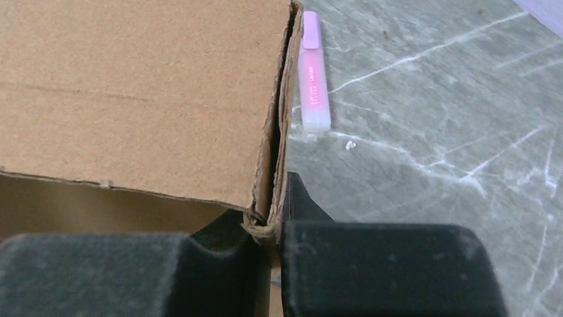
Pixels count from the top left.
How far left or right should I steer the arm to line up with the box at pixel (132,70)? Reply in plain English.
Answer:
The arm's lateral step to align the jaws with the box at pixel (132,70) is 0.032 m left.
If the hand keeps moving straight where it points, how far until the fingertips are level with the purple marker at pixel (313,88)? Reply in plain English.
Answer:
The along-axis distance from the fingertips to the purple marker at pixel (313,88) works out to 0.127 m.
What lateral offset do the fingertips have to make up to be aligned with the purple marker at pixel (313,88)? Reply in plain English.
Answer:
The horizontal offset in the image from the tool tip to the purple marker at pixel (313,88) is 0.021 m right.
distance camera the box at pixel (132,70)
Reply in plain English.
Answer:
As far as I can tell, the box at pixel (132,70) is 0.077 m from the camera.
